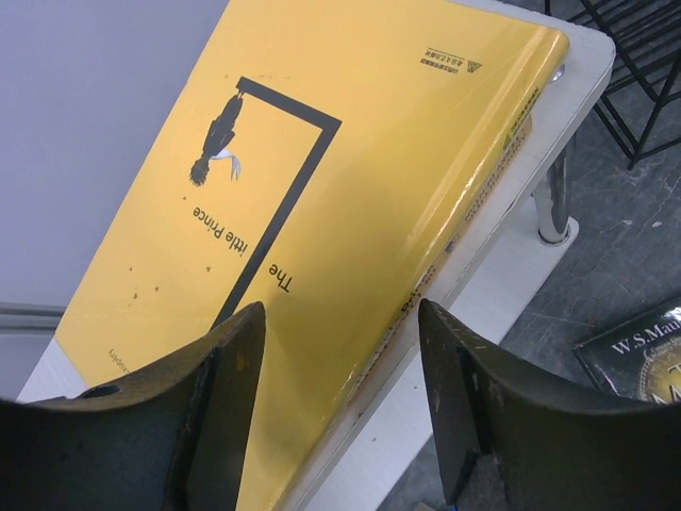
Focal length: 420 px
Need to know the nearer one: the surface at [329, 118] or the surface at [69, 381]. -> The surface at [329, 118].
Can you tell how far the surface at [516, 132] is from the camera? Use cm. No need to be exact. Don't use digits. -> Fourteen centimetres.
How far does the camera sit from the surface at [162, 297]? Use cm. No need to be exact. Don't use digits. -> Eighteen centimetres.
